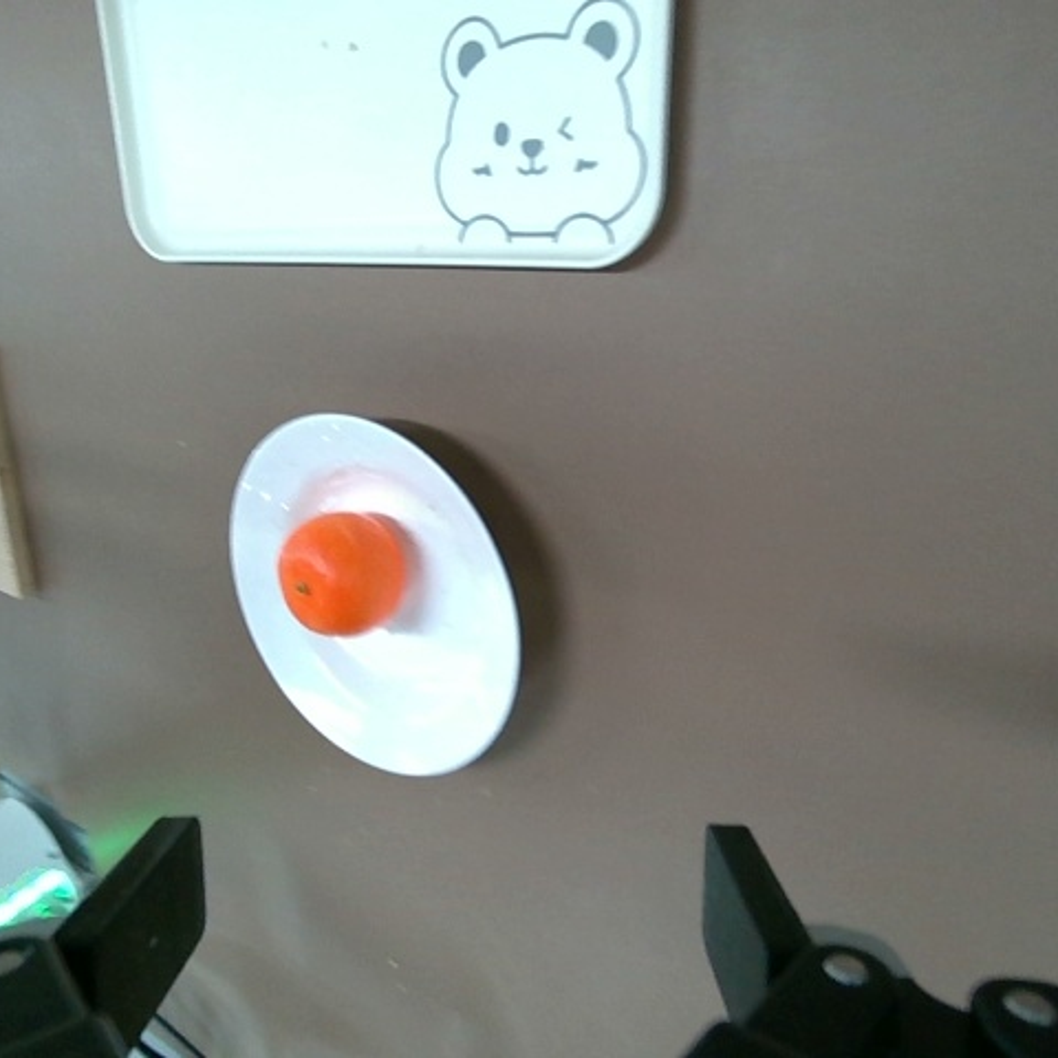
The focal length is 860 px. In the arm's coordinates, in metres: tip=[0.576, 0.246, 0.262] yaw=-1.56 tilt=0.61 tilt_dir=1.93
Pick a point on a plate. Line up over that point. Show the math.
Plate: pixel (435, 684)
Where the gripper would land: (821, 508)
Gap right in the picture: about -0.216 m
Gap up in the picture: about -0.144 m
Picture right, in the arm's axes = (cos(yaw), sin(yaw)) = (cos(-1.56), sin(-1.56)) = (0.011, -1.000)
Picture up, in the arm's axes = (-sin(yaw), cos(yaw)) = (1.000, 0.011)
Move = gap right * picture right + gap up * picture up = -0.216 * (0.011, -1.000) + (-0.144) * (1.000, 0.011) = (-0.146, 0.214) m
New position = tip + move = (0.576, 0.246) + (-0.146, 0.214) = (0.430, 0.460) m
Distance to move = sqrt((-0.146)^2 + 0.214^2) = 0.259 m
Lined up before moving (within 0.02 m)? 0.259 >= 0.02, so no
